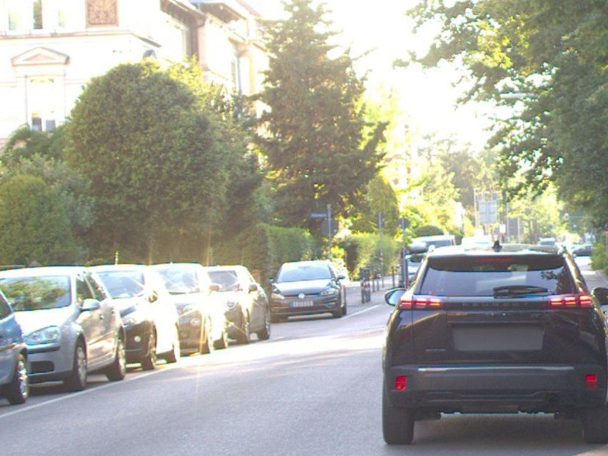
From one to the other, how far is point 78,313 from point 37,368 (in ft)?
9.14

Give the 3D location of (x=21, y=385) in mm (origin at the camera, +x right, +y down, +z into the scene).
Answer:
(-2940, 1625, 25809)

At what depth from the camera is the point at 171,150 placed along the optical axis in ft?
207

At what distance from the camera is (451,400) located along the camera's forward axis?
17.9 metres

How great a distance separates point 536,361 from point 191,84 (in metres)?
46.5

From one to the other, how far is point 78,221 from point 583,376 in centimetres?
4123

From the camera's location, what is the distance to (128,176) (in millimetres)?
63156

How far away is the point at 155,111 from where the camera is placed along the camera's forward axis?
63.2 metres

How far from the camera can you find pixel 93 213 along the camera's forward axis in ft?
199

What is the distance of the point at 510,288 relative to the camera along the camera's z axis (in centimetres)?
1803

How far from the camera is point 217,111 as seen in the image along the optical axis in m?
63.3

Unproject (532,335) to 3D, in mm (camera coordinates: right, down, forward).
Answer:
(1662, 776, 17841)

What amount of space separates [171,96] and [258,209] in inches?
516

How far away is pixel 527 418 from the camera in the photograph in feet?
60.4

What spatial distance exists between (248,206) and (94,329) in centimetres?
4668

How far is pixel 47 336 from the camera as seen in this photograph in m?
26.8

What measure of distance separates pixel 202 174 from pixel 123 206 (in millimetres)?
2175

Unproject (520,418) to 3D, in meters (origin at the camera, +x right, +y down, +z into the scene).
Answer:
(1.62, 1.41, 18.35)
